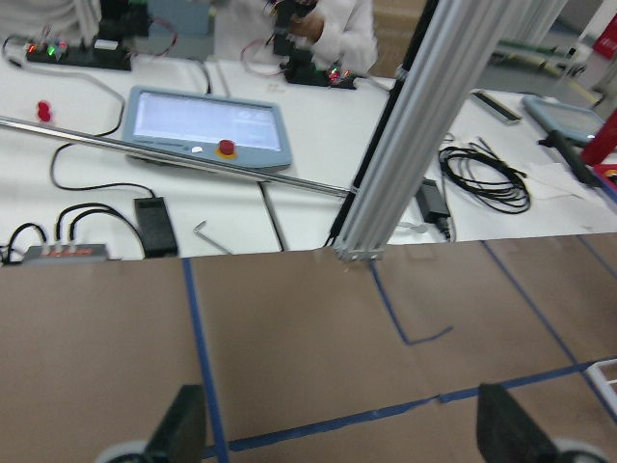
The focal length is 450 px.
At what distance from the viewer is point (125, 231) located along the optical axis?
0.56 m

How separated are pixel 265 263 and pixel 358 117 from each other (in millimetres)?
516

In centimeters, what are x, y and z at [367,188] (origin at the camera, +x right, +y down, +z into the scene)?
(6.4, -4.9, 51.6)

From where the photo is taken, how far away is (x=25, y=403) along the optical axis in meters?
0.39

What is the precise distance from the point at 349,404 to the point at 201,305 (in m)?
0.19

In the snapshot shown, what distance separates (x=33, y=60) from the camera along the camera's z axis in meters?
0.78

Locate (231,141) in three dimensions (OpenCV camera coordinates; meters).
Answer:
(-0.133, -0.148, 0.736)

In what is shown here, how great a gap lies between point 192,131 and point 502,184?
61.6 centimetres

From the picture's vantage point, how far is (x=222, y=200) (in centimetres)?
67.8

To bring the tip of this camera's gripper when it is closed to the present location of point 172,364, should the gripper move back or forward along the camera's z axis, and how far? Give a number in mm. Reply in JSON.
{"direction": "forward", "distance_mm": 277}

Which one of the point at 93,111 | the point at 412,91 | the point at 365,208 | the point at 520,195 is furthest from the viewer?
the point at 520,195

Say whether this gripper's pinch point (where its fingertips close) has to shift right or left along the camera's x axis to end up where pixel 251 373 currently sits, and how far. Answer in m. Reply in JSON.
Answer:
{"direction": "left", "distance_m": 0.074}

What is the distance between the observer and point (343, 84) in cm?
99.2

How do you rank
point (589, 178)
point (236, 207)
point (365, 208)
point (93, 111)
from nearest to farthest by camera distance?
point (365, 208), point (236, 207), point (93, 111), point (589, 178)

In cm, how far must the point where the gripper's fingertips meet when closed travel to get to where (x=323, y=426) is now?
30.7

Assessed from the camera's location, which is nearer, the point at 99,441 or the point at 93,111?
the point at 99,441

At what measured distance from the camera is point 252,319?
19.20 inches

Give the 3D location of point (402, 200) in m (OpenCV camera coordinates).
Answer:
(0.106, -0.036, 0.526)

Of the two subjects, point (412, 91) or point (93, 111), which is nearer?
point (412, 91)

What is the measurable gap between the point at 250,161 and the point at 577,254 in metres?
0.55

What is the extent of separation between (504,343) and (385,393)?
185 mm

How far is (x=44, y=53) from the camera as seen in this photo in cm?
79.3

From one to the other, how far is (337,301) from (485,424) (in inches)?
15.47

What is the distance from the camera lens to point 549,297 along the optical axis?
0.63 metres

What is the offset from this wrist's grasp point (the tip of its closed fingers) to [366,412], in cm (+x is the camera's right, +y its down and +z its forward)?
(4.4, 12.7, 29.6)

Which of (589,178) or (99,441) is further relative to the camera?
(589,178)

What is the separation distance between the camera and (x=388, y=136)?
48.1cm
